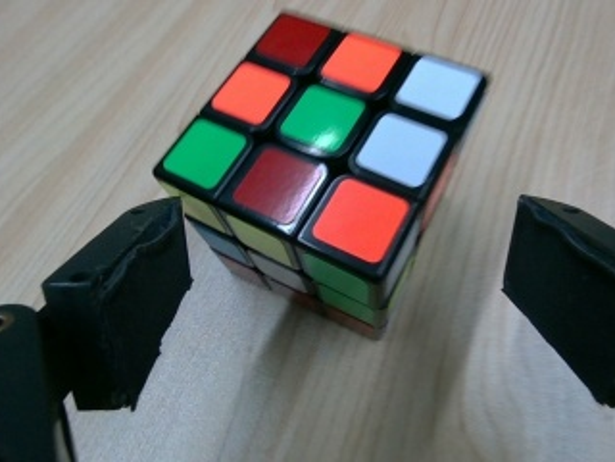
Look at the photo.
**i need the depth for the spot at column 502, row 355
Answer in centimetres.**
11.9

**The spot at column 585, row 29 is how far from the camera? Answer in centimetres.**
16.5

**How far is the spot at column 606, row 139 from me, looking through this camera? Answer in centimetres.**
14.4

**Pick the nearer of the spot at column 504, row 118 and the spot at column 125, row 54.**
spot at column 504, row 118

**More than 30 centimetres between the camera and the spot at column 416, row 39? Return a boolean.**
false

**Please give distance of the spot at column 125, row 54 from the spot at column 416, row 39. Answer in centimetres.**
13.1

